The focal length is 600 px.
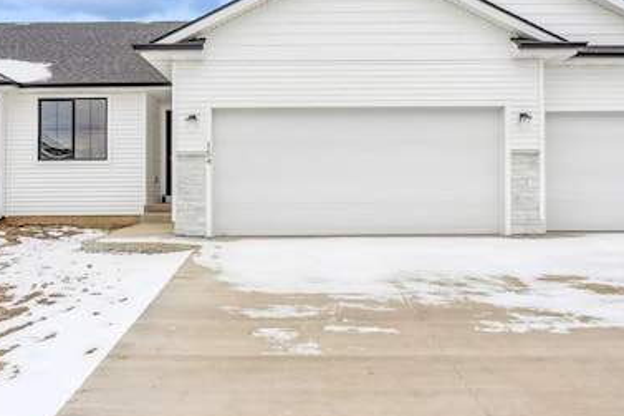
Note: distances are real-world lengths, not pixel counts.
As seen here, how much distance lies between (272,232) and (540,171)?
4.99 metres

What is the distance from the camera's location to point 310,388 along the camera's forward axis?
4.06 m

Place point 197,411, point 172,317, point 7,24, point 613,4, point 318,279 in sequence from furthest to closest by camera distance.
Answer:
point 7,24
point 613,4
point 318,279
point 172,317
point 197,411

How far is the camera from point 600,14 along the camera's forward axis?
39.5 feet

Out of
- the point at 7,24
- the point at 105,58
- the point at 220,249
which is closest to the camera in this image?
the point at 220,249

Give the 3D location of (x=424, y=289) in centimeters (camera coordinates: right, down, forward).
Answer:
(124, 89, 677)

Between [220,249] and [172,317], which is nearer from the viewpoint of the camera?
[172,317]

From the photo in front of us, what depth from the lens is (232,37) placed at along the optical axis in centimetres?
1052

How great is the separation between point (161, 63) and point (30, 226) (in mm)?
5279

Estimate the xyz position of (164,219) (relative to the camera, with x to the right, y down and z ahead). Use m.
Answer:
(-3.37, 0.25, 13.64)

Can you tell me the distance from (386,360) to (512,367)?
90 centimetres

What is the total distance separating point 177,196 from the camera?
10.8 m

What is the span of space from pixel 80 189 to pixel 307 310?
9.59 m

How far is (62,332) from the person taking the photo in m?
5.30

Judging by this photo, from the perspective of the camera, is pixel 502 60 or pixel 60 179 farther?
pixel 60 179

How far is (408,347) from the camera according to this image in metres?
4.92

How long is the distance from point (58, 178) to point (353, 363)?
1123 cm

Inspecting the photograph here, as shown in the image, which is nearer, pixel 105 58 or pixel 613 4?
pixel 613 4

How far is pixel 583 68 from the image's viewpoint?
1141cm

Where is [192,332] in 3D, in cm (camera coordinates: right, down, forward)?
(-103, 106, 523)

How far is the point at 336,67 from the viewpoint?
34.8 ft

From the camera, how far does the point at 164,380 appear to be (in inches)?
166

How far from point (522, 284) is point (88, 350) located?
4.76 m
